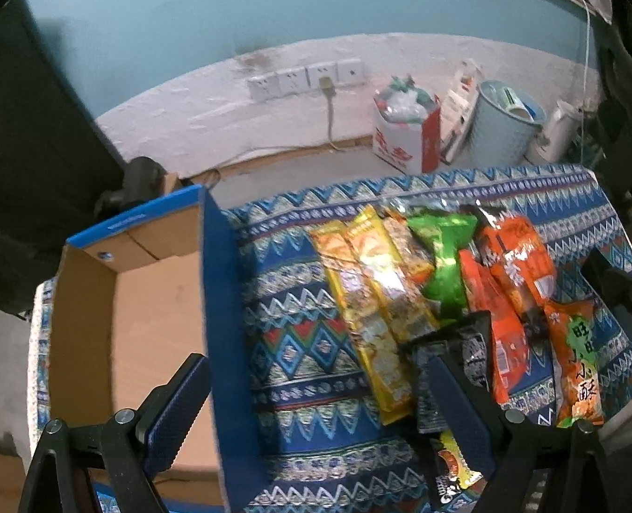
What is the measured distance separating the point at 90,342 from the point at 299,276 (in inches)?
11.65

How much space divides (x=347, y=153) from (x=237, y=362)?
2.770ft

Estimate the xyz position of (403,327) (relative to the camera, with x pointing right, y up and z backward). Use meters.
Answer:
(0.081, -0.065, -0.253)

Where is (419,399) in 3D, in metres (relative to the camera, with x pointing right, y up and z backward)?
(0.088, -0.120, -0.209)

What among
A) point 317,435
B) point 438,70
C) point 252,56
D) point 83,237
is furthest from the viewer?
point 438,70

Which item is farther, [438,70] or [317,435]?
[438,70]

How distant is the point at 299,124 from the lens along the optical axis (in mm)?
861

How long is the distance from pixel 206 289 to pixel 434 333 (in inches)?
7.74

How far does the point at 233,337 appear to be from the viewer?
0.26 metres

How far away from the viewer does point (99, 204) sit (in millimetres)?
677

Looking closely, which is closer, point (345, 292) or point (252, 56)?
point (345, 292)

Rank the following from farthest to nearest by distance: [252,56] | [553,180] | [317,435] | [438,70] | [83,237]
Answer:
1. [438,70]
2. [252,56]
3. [553,180]
4. [83,237]
5. [317,435]

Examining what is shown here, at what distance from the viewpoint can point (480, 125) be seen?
0.73 metres

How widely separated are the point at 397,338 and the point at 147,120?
911 millimetres

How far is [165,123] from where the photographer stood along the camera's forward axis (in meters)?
0.74

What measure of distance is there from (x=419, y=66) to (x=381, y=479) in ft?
3.16

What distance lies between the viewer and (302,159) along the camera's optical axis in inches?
37.66

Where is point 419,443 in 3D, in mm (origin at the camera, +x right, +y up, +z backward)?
(101, -180, -222)

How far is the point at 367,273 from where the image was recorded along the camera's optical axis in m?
0.27

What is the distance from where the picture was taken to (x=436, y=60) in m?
0.67

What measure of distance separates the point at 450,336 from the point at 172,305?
32.4 centimetres

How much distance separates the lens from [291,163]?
3.129 feet
